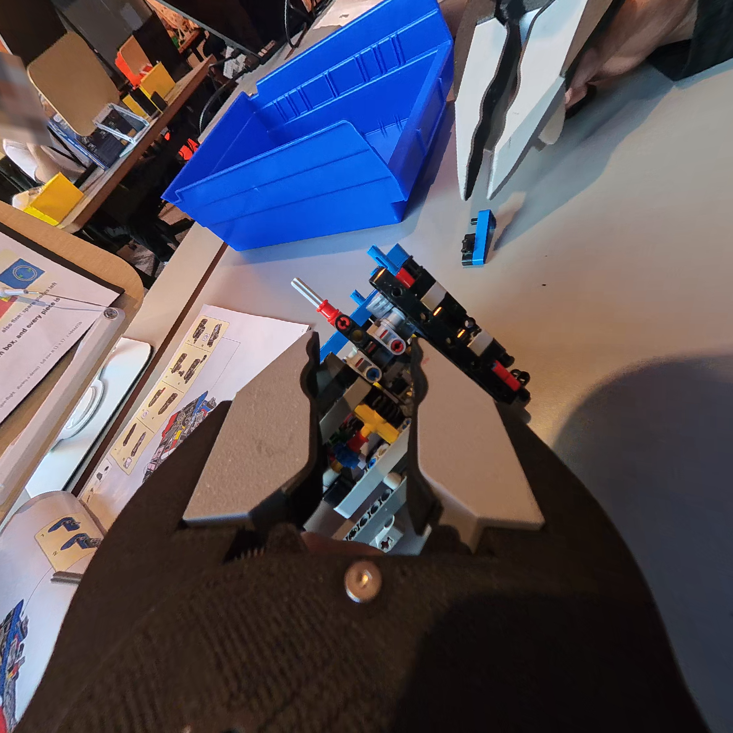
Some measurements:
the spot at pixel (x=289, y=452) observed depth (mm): 76
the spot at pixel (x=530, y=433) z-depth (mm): 82
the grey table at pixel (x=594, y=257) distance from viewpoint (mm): 193
